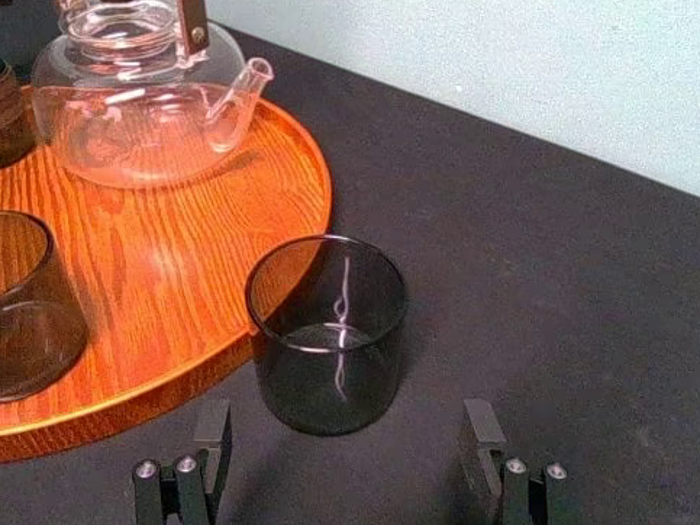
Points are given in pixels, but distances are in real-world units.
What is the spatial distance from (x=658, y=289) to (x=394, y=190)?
0.538 feet

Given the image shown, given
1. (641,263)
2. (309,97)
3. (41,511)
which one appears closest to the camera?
(41,511)

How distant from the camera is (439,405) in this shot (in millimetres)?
258

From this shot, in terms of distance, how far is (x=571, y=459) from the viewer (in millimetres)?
240

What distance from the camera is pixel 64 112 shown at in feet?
1.10

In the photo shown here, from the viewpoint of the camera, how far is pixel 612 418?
25.5 cm

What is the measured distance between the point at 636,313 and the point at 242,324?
203 mm

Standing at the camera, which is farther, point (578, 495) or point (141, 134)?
point (141, 134)

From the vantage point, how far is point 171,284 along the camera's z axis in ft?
1.00

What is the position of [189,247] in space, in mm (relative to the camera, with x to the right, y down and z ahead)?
(-94, -9, 329)

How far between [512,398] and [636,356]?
7.0 centimetres

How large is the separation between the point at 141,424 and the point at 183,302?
7.1cm

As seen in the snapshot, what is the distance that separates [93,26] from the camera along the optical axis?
0.34 m

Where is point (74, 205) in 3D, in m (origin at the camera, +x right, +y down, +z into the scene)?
(-0.177, -0.037, 0.357)

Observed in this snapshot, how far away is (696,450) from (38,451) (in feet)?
0.90

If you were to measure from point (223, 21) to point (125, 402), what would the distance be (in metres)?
0.49

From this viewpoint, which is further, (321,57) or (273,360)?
(321,57)

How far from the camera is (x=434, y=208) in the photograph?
0.37 meters

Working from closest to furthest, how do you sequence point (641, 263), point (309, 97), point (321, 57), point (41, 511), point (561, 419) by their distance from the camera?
1. point (41, 511)
2. point (561, 419)
3. point (641, 263)
4. point (309, 97)
5. point (321, 57)

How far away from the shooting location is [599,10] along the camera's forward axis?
0.36m

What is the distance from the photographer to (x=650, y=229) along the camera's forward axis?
1.155 feet

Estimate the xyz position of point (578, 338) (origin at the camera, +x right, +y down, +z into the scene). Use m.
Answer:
(0.114, 0.038, 0.289)

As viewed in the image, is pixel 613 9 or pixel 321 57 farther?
pixel 321 57
